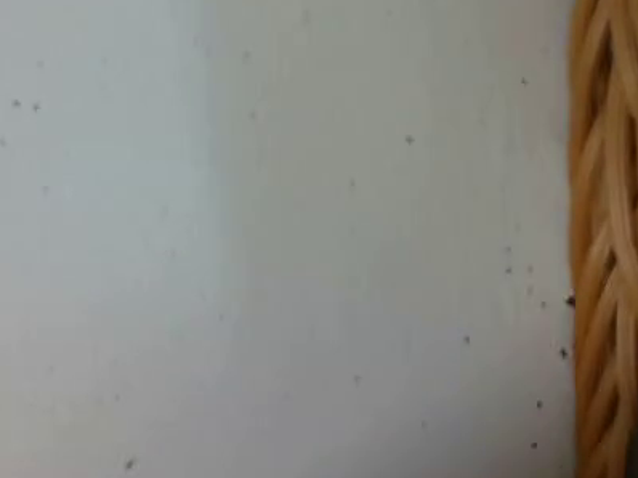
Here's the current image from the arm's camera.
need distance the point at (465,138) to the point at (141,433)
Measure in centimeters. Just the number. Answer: 5
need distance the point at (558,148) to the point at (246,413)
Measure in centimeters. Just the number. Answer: 5
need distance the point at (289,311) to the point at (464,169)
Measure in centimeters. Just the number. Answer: 3
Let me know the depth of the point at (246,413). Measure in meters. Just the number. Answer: 0.11
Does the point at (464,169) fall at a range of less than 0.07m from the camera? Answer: No.
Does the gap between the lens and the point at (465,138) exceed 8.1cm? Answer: Yes.
